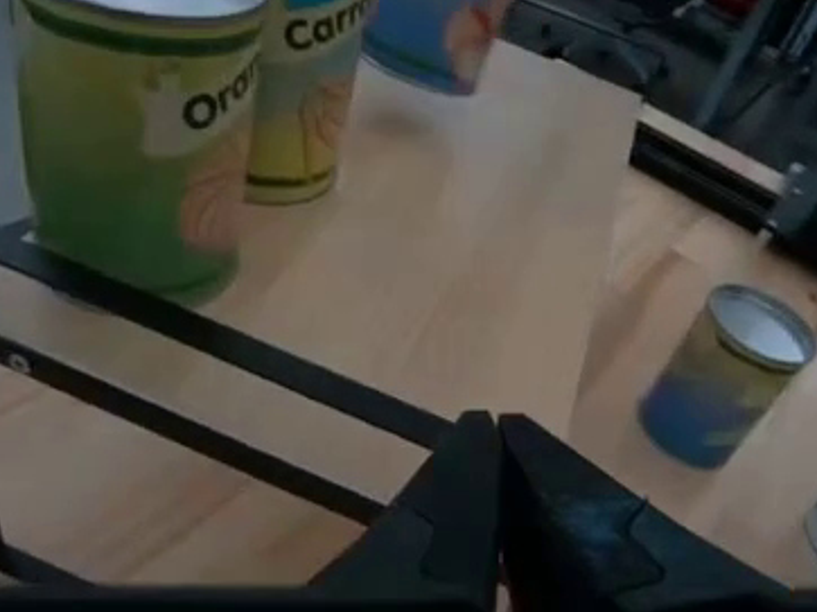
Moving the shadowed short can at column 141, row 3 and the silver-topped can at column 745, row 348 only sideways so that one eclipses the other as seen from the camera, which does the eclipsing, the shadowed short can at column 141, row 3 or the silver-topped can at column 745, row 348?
the shadowed short can
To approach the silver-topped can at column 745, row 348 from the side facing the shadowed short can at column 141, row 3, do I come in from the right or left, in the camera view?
left
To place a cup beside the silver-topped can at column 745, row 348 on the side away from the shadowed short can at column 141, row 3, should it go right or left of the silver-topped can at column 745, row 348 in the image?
right
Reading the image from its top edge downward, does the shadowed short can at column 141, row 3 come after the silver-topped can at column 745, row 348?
no
